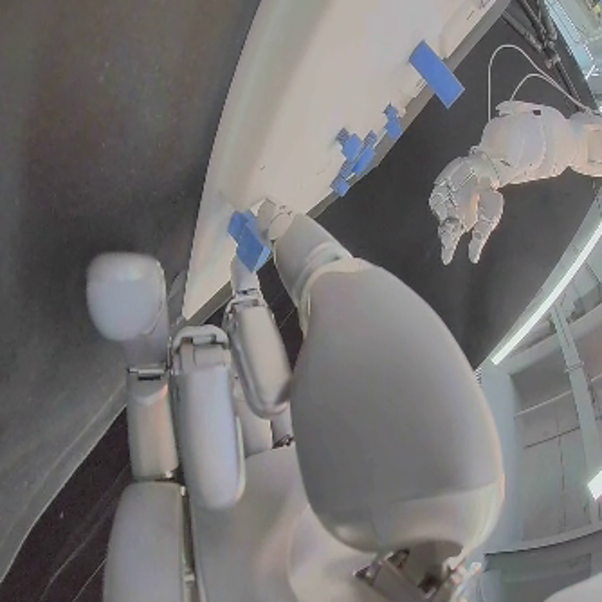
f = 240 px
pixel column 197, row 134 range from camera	72 millimeters
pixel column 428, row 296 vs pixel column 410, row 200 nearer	pixel column 410, row 200
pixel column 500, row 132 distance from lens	255 millimeters
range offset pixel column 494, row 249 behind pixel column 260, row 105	889 millimeters
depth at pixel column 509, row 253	946 millimeters
